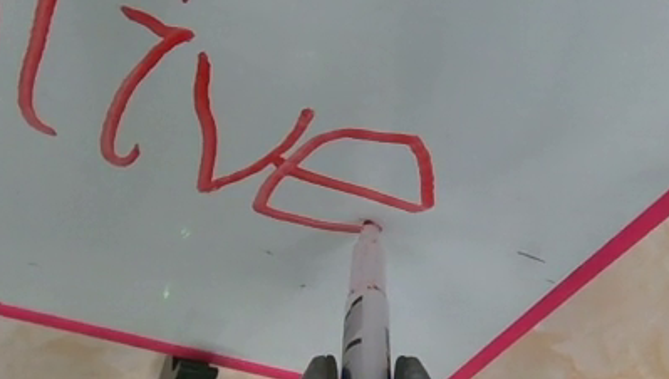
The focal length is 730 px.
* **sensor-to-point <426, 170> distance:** 7 inches
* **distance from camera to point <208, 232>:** 8 inches
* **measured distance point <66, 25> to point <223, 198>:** 2 inches
